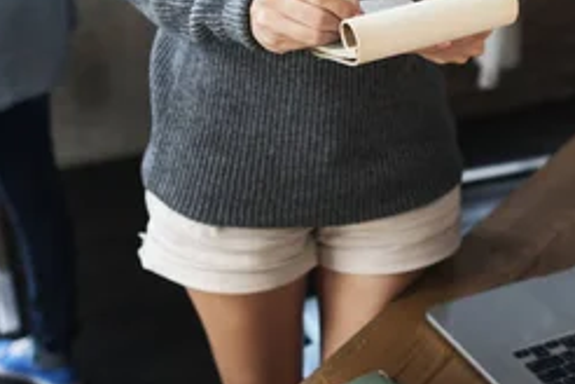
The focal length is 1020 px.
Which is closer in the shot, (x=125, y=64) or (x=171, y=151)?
(x=171, y=151)

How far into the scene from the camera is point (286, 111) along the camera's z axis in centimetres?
107

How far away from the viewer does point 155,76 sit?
1148mm

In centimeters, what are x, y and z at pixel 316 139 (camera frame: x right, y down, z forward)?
(3, -6, 108)

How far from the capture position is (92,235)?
289cm

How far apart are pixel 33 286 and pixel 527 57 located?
82.5 inches

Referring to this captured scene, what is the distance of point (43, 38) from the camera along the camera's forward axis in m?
1.86

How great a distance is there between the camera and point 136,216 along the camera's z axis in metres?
2.96

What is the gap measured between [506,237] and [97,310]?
1.52 meters

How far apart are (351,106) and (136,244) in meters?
1.84

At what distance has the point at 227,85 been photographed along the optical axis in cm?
107

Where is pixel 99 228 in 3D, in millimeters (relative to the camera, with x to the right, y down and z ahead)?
(-532, 102, 2919)

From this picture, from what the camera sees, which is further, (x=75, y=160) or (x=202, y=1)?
(x=75, y=160)

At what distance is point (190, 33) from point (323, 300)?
0.40 m

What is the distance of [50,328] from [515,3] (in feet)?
5.03

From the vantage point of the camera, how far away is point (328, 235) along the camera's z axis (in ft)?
3.81

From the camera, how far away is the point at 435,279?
1158 mm

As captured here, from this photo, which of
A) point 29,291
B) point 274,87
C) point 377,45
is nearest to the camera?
point 377,45

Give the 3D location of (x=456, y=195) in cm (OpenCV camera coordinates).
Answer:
(20, 0, 120)

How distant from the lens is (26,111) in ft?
6.46

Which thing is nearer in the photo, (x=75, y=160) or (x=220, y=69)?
(x=220, y=69)

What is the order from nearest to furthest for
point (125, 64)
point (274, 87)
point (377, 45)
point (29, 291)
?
point (377, 45) → point (274, 87) → point (29, 291) → point (125, 64)

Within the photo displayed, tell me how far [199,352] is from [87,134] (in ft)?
3.48
